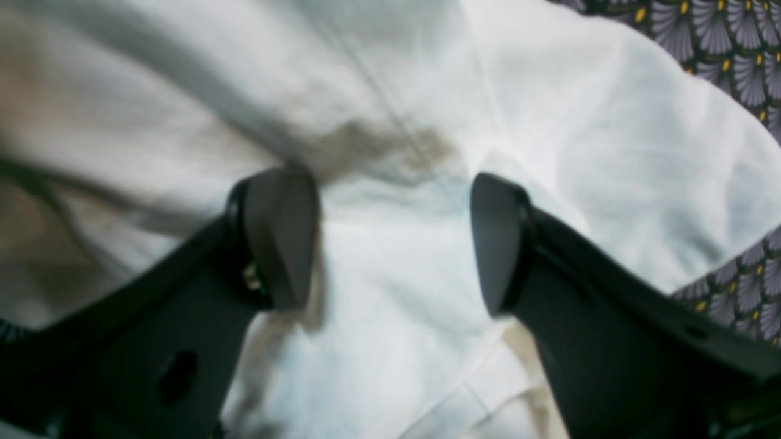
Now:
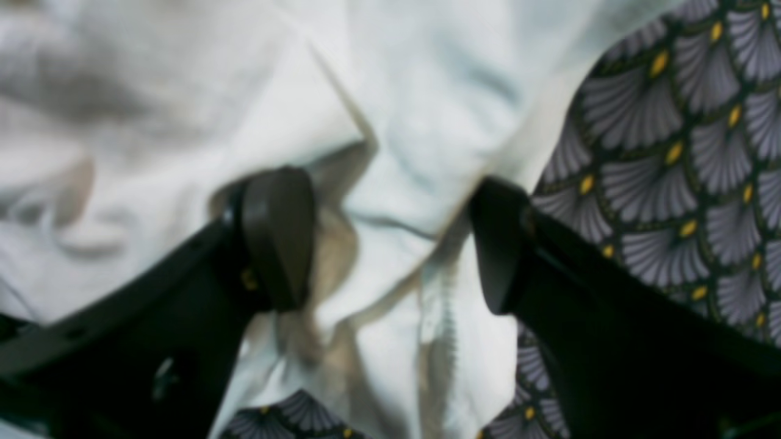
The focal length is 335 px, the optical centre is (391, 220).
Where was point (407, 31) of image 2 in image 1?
[605, 155]
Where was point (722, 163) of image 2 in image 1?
[724, 274]
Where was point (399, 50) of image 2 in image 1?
[595, 166]
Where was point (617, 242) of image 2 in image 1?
hidden
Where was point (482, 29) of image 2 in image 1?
[649, 167]
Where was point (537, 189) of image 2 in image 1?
hidden
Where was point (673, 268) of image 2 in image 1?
hidden
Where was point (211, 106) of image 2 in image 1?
[453, 172]
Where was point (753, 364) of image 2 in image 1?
on the gripper
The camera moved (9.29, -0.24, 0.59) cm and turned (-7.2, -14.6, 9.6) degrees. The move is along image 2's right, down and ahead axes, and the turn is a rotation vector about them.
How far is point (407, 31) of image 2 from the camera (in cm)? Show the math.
In image 1: (605, 155)
Lens distortion: small
Without the rotation = (605, 155) rotated by (7.2, 14.6, -9.6) degrees = (744, 34)
Shift in x = 744 - 407 = 337 px
Pixels from centre = 744 - 391 = 353 px
Depth = (focal length · move right - pixels from centre · move ahead) / shift = (335 · 9.29 - 353 · 0.59) / 337 = (3112.15 - 208.27) / 337 = 2903.88 / 337 = 8.6 cm
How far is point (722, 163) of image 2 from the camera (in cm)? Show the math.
In image 1: (724, 274)
Lens distortion: small
Without the rotation = (724, 274) rotated by (7.2, 14.6, -9.6) degrees = (959, 157)
Shift in x = 959 - 722 = 237 px
Pixels from centre = 959 - 391 = 568 px
Depth = (focal length · move right - pixels from centre · move ahead) / shift = (335 · 9.29 - 568 · 0.59) / 237 = (3112.15 - 335.12) / 237 = 2777.03 / 237 = 11.7 cm
